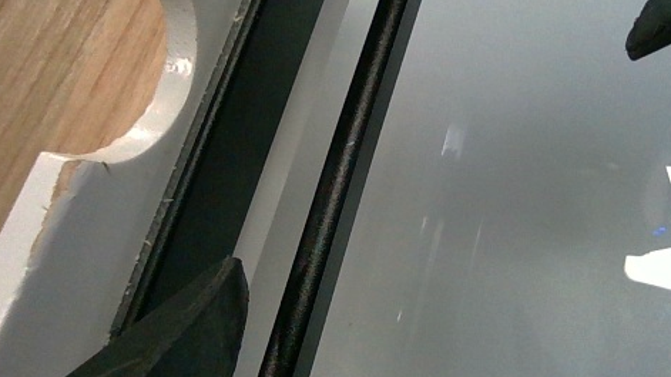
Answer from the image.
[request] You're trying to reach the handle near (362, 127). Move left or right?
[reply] Left.
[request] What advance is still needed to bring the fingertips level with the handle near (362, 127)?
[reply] 1.4 in.
